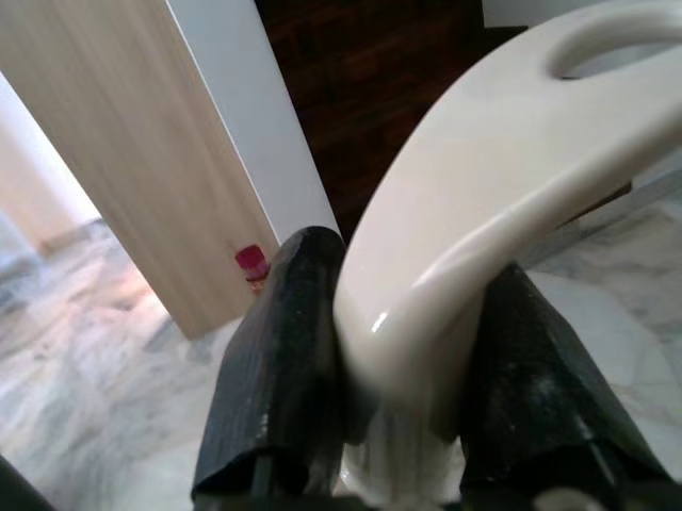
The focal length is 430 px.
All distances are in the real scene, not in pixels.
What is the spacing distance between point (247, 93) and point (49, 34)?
556mm

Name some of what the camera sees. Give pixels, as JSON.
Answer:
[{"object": "curved cream grip", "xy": [501, 181]}]

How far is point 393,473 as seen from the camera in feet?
0.260

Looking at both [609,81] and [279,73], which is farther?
[279,73]

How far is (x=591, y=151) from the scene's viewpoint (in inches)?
2.96

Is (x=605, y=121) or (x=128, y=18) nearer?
(x=605, y=121)

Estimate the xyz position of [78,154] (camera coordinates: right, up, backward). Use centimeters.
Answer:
(-70.2, 25.5, -114.7)

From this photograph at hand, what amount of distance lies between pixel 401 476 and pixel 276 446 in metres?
0.026

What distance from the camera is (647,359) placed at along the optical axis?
0.893 meters

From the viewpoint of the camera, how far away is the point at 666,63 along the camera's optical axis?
76 millimetres

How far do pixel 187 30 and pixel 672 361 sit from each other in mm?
1185

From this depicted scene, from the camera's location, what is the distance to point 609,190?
0.079 meters

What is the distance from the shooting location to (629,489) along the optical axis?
0.280 ft

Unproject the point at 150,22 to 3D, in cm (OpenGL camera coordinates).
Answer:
(-47.2, 56.6, -106.6)

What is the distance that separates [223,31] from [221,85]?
0.105m

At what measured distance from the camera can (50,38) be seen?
3.379 ft

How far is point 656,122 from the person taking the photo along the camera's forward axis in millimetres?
71
